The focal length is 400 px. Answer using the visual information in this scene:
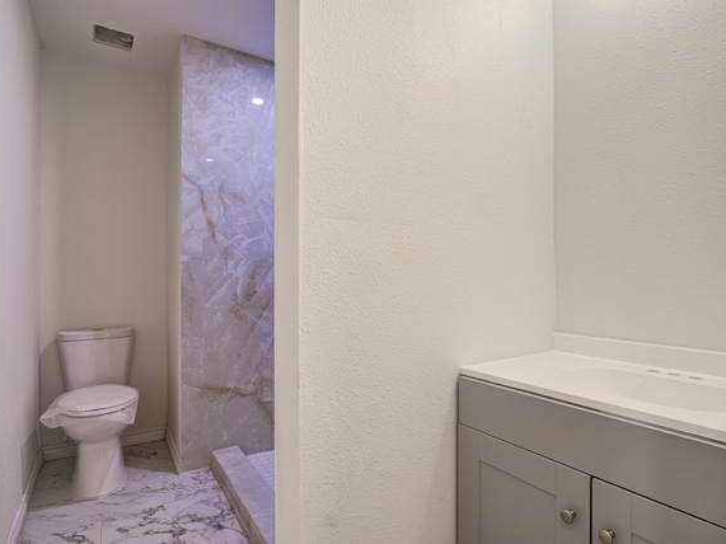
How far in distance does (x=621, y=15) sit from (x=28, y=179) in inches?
112

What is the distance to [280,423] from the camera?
1.01m

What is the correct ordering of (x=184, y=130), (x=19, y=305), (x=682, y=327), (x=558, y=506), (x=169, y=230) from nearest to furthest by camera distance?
1. (x=558, y=506)
2. (x=682, y=327)
3. (x=19, y=305)
4. (x=184, y=130)
5. (x=169, y=230)

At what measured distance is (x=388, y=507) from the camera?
106 cm

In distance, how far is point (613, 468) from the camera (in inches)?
33.8

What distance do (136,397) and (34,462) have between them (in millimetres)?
662

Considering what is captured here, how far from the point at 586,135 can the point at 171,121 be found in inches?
102

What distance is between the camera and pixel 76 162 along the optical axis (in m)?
2.61

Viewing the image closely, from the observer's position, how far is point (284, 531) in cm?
100

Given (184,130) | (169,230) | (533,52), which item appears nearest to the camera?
(533,52)

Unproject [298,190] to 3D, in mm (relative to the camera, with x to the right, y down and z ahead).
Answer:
(-149, -188, 914)

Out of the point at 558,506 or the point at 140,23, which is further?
the point at 140,23

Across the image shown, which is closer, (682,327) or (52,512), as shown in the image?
(682,327)

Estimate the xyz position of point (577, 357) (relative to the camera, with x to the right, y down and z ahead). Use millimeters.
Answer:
(781, 312, 1422)

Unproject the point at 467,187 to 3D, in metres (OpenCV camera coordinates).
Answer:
(0.33, -0.27, 1.25)

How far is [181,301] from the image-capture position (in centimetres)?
231

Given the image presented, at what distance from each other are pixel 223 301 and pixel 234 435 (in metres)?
0.83

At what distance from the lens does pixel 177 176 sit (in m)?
2.43

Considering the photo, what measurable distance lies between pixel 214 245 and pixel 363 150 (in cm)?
166

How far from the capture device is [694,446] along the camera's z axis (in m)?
0.75

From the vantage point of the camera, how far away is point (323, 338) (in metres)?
0.95

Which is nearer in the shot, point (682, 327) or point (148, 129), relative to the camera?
point (682, 327)

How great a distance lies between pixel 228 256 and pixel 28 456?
1.43 m
